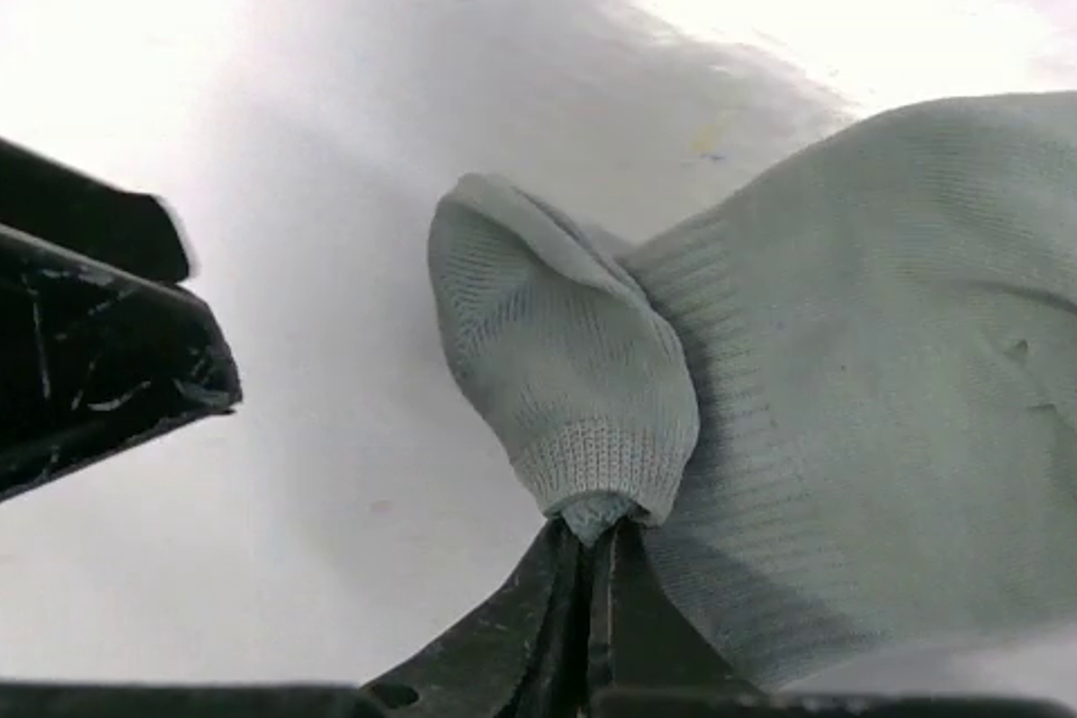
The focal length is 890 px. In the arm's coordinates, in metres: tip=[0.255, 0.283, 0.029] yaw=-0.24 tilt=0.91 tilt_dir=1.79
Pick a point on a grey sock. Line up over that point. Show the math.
Grey sock: at (968, 339)
Where the gripper would land: (646, 515)
Offset right in the image ~ 0.057 m
Offset up in the image ~ 0.032 m
Image right, in the arm's axes = (cos(yaw), sin(yaw)) = (cos(-0.24), sin(-0.24)) = (0.971, -0.238)
Image up, in the arm's axes = (-sin(yaw), cos(yaw)) = (0.238, 0.971)
Move = offset right * image right + offset up * image up = 0.057 * (0.971, -0.238) + 0.032 * (0.238, 0.971) = (0.063, 0.018) m
New position = tip + move = (0.255, 0.283) + (0.063, 0.018) = (0.318, 0.301) m
Length of the move = sqrt(0.063**2 + 0.018**2) = 0.066 m
Already lined up (within 0.02 m)? 0.066 >= 0.02, so no
